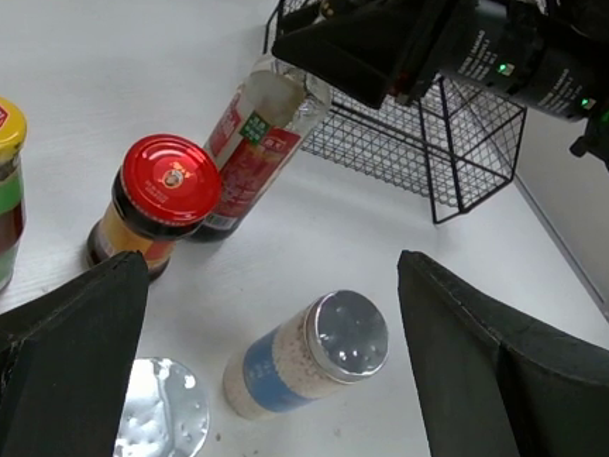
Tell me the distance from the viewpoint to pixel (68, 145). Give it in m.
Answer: 0.475 m.
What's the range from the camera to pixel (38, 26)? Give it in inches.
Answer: 20.3 in.
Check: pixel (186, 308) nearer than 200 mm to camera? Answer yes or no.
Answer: No.
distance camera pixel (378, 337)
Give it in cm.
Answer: 35.8 cm.
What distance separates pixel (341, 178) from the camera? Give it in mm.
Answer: 626 mm.
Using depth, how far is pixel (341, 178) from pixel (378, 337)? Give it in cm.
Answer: 29.7 cm.
